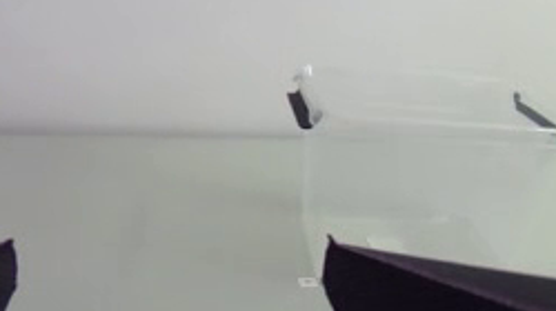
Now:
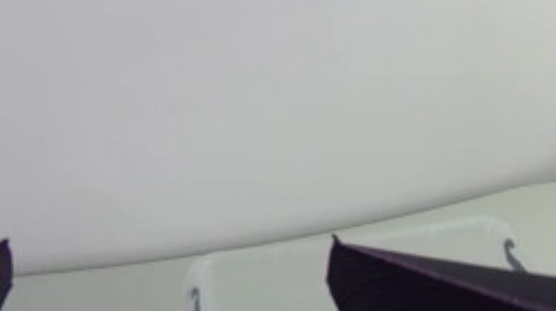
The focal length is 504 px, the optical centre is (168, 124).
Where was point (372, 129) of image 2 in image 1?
[417, 57]
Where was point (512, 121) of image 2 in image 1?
[529, 79]
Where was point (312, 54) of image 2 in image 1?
out of view
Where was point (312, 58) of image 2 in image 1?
out of view
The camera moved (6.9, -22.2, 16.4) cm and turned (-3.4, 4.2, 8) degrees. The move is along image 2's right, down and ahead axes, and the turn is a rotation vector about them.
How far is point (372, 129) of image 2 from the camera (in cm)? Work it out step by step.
Same point in image 1: (417, 57)
Lens distortion: too large to triangulate
Depth: about 63.6 cm
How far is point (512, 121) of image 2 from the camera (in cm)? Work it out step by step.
Same point in image 1: (529, 79)
Lens distortion: too large to triangulate
Depth: about 66.6 cm
